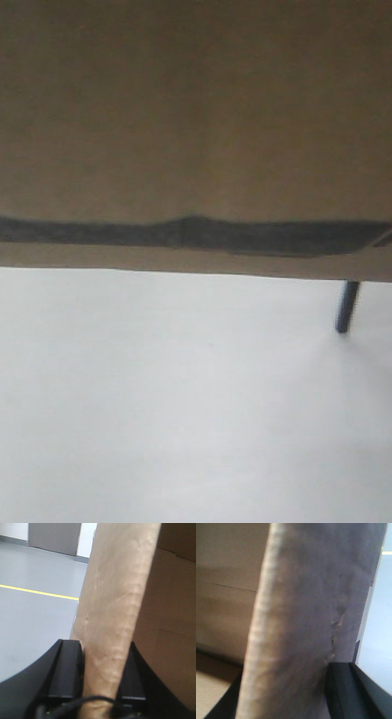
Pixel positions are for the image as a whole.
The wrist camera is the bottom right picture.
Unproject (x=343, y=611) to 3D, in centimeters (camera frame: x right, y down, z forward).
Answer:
(2.6, -0.5, 12.0)

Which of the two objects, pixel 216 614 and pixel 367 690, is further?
pixel 216 614

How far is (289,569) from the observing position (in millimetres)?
60

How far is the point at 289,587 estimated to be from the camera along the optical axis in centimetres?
6.3

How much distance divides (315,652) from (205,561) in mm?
329

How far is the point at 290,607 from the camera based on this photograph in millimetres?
65

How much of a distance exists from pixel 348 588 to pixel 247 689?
0.079 m

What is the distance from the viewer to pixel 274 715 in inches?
2.75

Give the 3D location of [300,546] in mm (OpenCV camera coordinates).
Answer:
(2, -21, 63)

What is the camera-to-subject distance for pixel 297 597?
6.7cm

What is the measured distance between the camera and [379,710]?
0.228 ft

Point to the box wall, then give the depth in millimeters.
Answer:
(217, 582), 363 millimeters

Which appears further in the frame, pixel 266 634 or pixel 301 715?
pixel 301 715

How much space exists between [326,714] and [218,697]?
20.0 centimetres

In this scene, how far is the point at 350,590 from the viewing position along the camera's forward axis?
126 mm

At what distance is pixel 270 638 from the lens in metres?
0.061

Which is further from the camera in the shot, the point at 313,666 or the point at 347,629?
the point at 347,629

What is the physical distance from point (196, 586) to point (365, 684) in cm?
35.9
